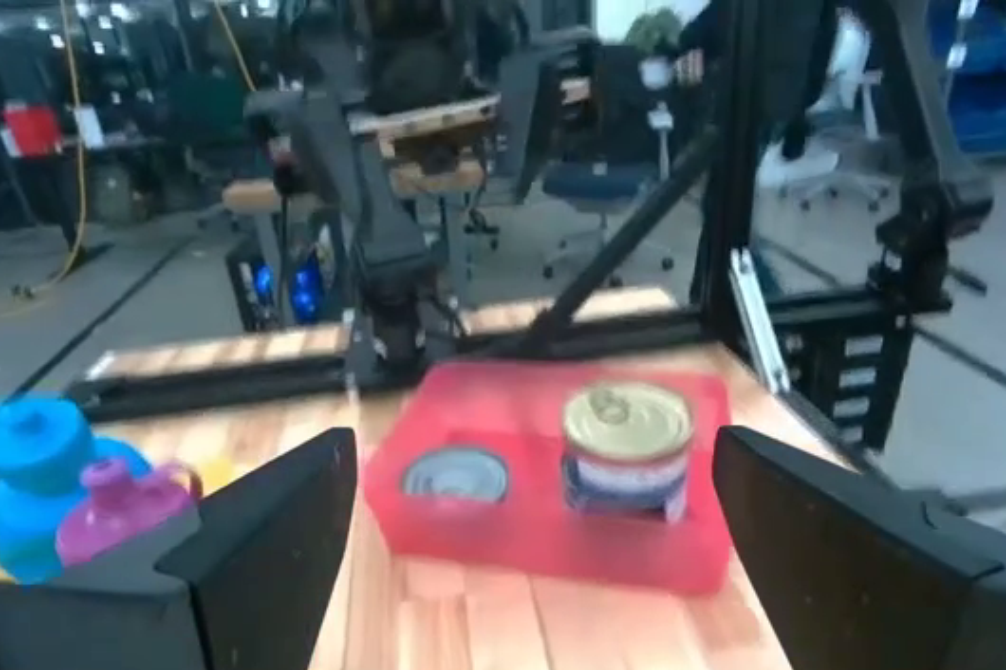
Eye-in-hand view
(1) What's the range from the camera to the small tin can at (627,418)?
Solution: 0.398 meters
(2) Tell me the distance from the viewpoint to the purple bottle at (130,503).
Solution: 0.230 meters
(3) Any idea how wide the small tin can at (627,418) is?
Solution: 0.072 meters
